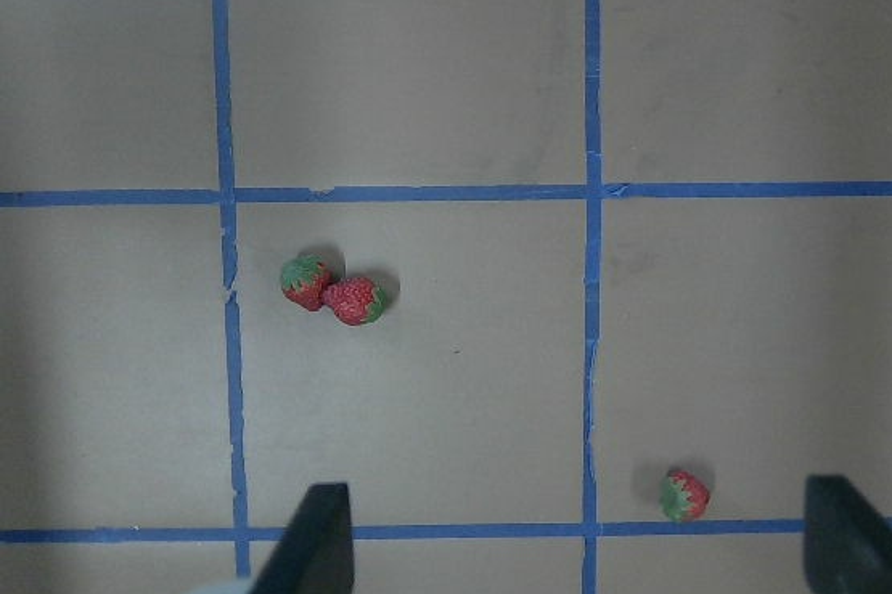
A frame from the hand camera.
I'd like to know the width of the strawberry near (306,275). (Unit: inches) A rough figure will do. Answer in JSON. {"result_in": 1}
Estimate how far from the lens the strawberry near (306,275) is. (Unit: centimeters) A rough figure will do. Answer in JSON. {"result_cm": 47}
